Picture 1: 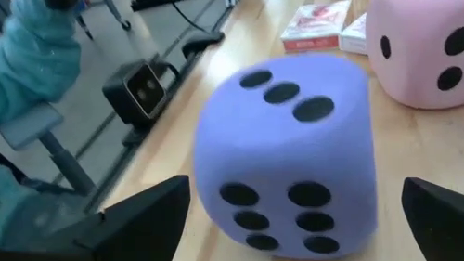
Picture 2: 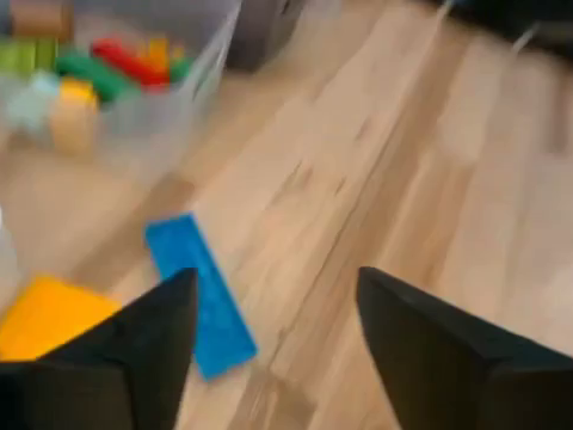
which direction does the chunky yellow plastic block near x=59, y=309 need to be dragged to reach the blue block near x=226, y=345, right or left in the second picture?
right
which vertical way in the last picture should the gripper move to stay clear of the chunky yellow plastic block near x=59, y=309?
up
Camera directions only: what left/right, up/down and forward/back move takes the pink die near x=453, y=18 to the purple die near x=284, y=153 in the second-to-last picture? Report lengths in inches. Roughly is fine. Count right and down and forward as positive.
-4, 3, -3
